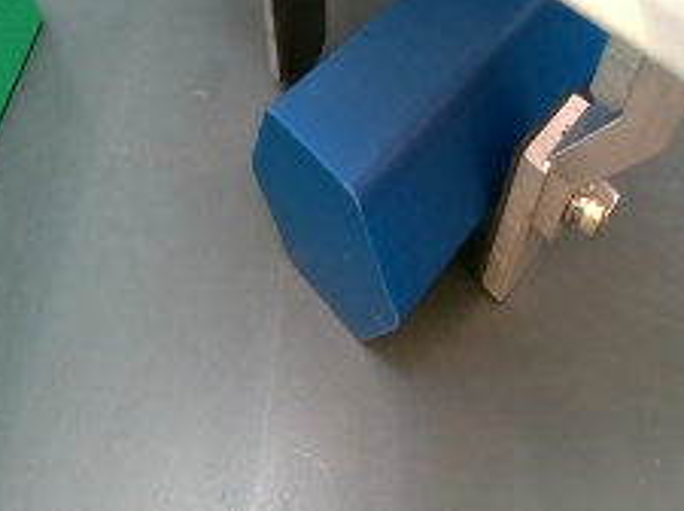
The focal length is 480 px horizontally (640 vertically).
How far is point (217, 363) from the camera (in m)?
0.123
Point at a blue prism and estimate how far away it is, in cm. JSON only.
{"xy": [375, 168], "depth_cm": 9.2}
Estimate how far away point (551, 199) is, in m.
0.108
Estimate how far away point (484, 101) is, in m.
0.108
